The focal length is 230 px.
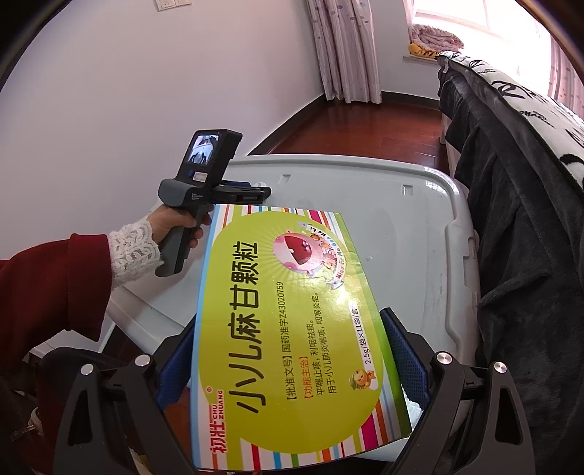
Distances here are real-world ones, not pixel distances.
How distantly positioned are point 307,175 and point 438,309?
12.58 inches

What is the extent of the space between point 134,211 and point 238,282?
2.542ft

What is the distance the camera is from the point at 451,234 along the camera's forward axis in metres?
0.26

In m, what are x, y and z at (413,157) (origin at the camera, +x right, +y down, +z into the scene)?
(0.613, -0.497, 0.961)

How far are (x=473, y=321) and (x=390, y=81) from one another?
1933mm

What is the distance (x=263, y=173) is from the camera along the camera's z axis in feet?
1.45

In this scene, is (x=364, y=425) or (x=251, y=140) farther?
(x=251, y=140)

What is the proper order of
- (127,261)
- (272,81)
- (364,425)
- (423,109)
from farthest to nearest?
1. (423,109)
2. (272,81)
3. (127,261)
4. (364,425)

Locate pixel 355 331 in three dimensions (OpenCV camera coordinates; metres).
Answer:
(0.027, 0.034, 0.093)

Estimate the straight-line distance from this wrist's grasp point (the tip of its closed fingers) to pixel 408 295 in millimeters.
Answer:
170

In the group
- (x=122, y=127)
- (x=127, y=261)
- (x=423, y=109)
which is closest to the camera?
(x=127, y=261)

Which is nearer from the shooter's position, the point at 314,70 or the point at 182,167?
the point at 182,167

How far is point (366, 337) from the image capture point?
0.301ft

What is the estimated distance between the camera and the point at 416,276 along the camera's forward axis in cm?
24.7

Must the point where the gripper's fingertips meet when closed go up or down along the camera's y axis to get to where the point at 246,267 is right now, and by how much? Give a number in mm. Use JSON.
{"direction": "up", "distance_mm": 30}

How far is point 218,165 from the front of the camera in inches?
10.14

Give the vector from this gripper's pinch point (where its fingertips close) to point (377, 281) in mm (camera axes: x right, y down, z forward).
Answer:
(98, -3, 127)

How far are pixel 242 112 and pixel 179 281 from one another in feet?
3.17

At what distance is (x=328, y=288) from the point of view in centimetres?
10.7

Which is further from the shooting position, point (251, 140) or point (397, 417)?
point (251, 140)

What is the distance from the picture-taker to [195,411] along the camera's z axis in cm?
5.8

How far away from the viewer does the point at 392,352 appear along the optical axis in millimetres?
89

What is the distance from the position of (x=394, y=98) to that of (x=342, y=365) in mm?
2039

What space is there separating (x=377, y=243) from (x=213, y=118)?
90.1 centimetres

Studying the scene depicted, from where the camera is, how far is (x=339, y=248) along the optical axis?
12.8cm

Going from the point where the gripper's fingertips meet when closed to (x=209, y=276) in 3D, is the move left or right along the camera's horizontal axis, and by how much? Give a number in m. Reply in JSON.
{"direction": "left", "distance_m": 0.040}

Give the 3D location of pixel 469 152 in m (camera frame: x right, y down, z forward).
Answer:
(0.349, -0.202, 0.311)
